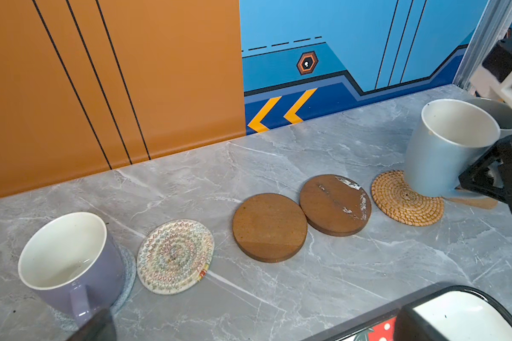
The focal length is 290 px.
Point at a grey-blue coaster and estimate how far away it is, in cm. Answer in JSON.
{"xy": [128, 276], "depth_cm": 37.7}
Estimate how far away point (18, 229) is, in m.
0.435
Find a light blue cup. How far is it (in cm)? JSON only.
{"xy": [441, 150], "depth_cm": 32.8}
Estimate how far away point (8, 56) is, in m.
0.394
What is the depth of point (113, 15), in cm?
40.8
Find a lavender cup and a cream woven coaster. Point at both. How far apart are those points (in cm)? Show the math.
Lavender cup: pixel (74, 261), depth ~ 36.9 cm
Cream woven coaster: pixel (175, 255), depth ~ 39.1 cm
Offset in the image plane ~ 12.3 cm
Depth offset = 39.1 - 36.9 = 2.2 cm
Total distance = sqrt(offset in the image plane**2 + depth offset**2) = sqrt(12.3**2 + 2.2**2) = 12.5 cm
